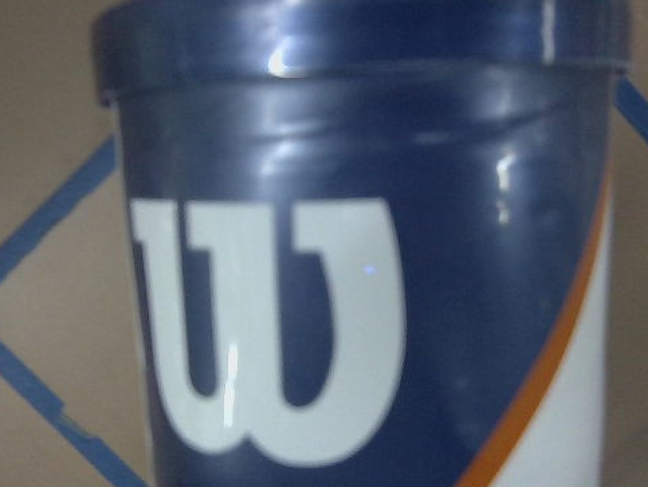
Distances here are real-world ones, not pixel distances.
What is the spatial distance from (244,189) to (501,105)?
0.127 feet

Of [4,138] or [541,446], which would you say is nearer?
[541,446]

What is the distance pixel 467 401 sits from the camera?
91 mm

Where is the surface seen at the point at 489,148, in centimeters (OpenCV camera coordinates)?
(2.3, -1.3, 9.0)

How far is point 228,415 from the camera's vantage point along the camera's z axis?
9.3 cm

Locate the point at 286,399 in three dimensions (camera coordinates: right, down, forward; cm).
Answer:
(-0.5, 2.2, 8.9)

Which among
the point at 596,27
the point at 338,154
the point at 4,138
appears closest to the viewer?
the point at 338,154

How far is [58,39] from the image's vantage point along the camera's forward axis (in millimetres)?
228

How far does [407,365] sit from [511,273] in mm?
21

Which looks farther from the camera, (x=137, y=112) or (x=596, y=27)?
(x=596, y=27)

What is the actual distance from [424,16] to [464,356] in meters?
0.047

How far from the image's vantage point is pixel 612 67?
17.3 cm

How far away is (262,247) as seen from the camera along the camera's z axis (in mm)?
89

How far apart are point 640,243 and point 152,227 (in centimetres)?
20.2

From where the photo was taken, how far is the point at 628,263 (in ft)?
0.793

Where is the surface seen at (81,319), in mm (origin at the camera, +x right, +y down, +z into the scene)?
(-93, 29, 234)

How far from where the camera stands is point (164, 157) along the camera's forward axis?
0.328 ft

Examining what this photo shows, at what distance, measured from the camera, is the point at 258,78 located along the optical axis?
88 millimetres

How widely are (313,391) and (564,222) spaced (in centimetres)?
4.8

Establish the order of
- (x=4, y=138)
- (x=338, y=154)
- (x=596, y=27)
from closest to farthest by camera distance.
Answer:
(x=338, y=154) < (x=596, y=27) < (x=4, y=138)

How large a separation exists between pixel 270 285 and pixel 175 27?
1.64 inches

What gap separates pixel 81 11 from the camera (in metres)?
0.228
